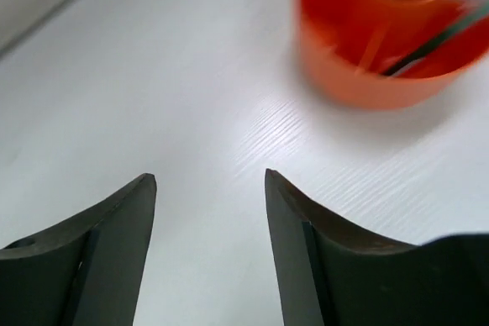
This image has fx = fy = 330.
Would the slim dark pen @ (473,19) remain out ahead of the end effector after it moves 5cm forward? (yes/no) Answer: Yes.
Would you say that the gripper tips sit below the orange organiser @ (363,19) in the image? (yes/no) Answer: Yes.
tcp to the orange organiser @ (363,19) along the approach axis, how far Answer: 14.8cm.
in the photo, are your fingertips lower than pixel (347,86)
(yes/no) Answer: Yes.
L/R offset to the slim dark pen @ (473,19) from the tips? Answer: 17.2cm to the right.
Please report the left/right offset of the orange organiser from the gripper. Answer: 11.4cm to the right.
